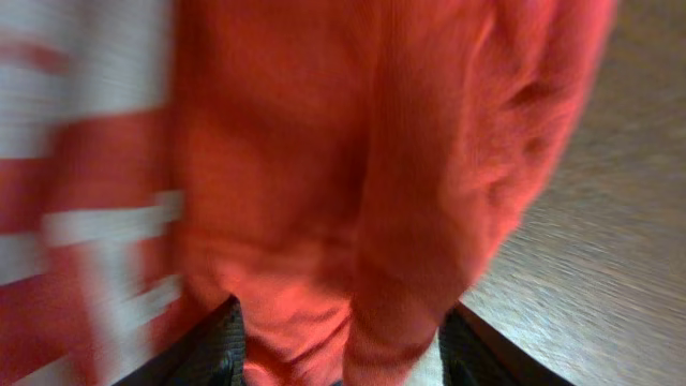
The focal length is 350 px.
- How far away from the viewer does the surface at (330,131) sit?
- 0.104 meters.
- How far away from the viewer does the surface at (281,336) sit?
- 0.113 meters.
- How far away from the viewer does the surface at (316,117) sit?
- 0.103 meters.
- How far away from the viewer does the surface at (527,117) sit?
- 0.102 meters.
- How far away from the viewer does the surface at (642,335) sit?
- 0.126 meters.
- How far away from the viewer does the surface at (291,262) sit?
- 0.110 meters.
